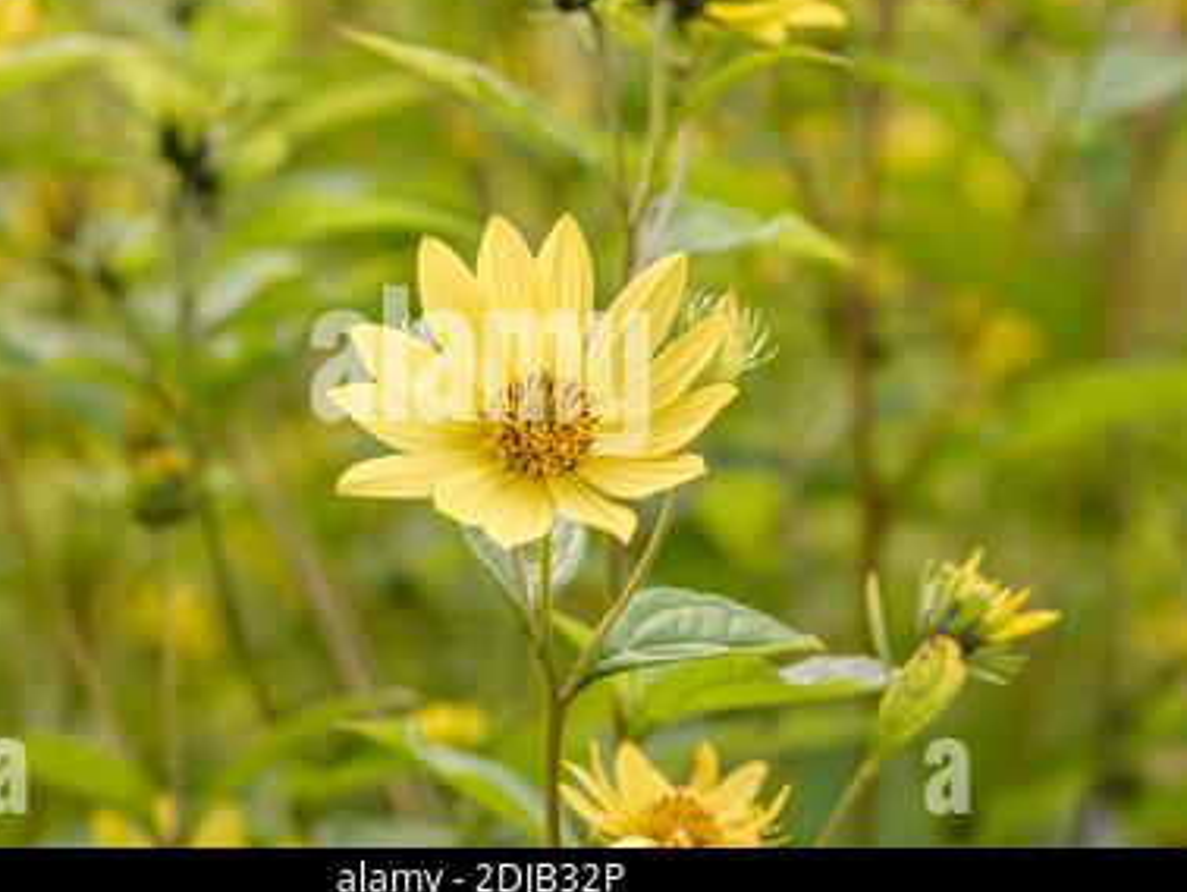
If you measured straight from the pointed leaf seen at (692, 632) to the green leaf seen at (748, 686) with a ruler, what would you get, in mm? No need to be exact.
58
Under 1000mm from the camera, the green leaf seen at (748, 686)? True or false?
True.
How distant is the drooping petal seen at (400, 422) from the surface at (610, 334), in mm? No need to be exact.
42
Estimate the real-world distance between the hairy stem seen at (623, 601) and the surface at (208, 142). In mm, please. No need to be exact.
234
